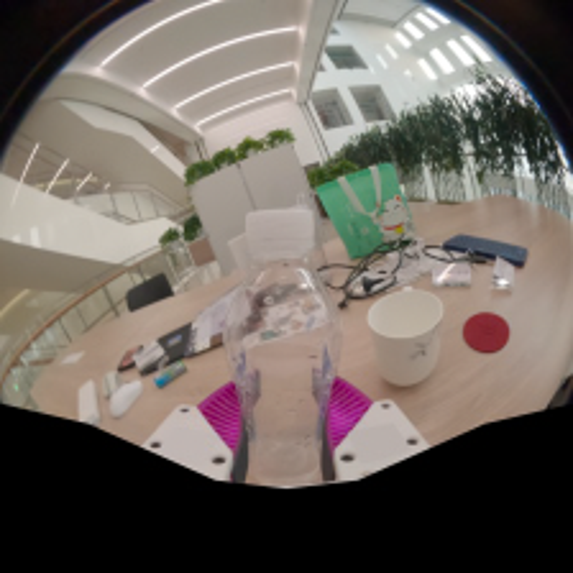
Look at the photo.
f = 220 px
Q1. I need to know which is nearer the camera, the dark notebook at <477, 251> or the green chair at <367, 195>. Format: JSON
A1. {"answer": "dark notebook"}

Q2. distance from camera to point <129, 223>? In millimeters, please. No need to be exact. Format: JSON
A2. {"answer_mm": 3601}

Q3. what depth is point <361, 318> at
In millimeters, please. No need to be exact. Format: JSON
A3. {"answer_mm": 393}

Q4. Along the viewing direction, how far away is point <428, 423>? In millimeters, please. No need to be exact. Format: JSON
A4. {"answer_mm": 163}

Q5. Looking at this photo, what's the depth of point <208, 295>? In millimeters, please. No need to be exact. Format: JSON
A5. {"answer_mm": 903}

